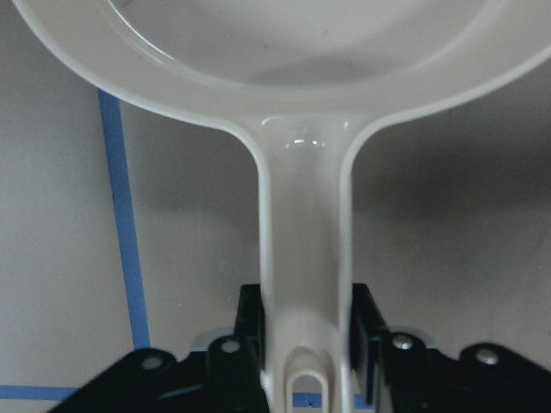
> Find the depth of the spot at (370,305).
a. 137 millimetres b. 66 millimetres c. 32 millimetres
a
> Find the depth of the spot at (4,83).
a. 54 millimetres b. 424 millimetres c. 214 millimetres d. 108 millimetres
c
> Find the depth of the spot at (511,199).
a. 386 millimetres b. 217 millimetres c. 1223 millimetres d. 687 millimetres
b
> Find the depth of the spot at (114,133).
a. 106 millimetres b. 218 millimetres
b
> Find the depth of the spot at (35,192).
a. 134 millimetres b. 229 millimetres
b
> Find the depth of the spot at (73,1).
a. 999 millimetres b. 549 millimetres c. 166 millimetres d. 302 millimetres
c
